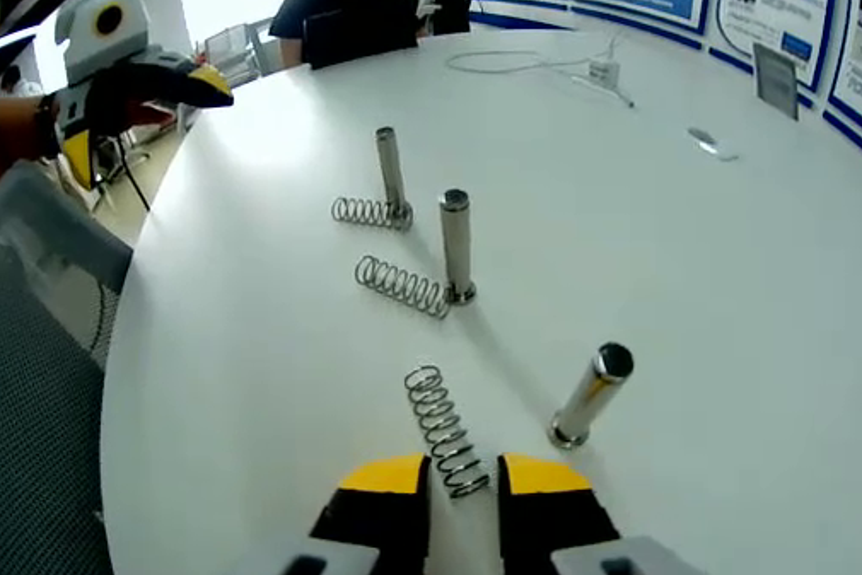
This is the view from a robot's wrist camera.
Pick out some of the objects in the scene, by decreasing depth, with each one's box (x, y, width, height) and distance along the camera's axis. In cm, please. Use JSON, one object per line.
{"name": "gray mesh chair", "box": [205, 24, 56, 65], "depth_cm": 219.6}
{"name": "black laptop", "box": [304, 10, 112, 60], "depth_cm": 54.3}
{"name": "white power strip", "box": [589, 60, 31, 30], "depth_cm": 39.5}
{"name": "metal spring", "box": [331, 196, 82, 36], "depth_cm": 22.3}
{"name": "silver metal pin", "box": [376, 126, 34, 91], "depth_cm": 18.4}
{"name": "metal spring", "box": [353, 254, 98, 65], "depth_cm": 17.8}
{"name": "silver metal pin", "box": [440, 189, 36, 115], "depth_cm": 13.4}
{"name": "metal spring", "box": [405, 365, 85, 133], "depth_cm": 12.6}
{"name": "silver metal pin", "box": [548, 343, 85, 107], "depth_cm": 8.6}

